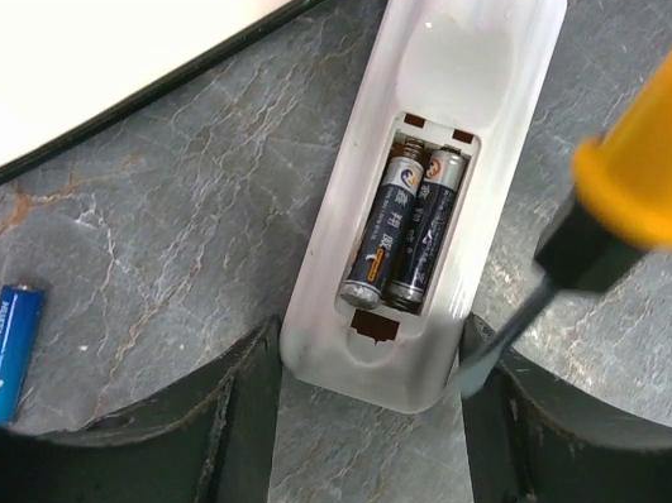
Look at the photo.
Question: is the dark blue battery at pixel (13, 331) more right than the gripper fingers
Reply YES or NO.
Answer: NO

